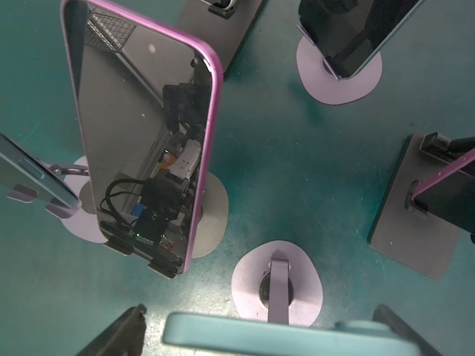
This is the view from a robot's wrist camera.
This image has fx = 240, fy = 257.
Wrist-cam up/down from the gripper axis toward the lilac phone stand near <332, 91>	up
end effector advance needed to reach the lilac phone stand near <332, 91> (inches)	7.6
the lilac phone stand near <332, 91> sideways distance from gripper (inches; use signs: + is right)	3.1
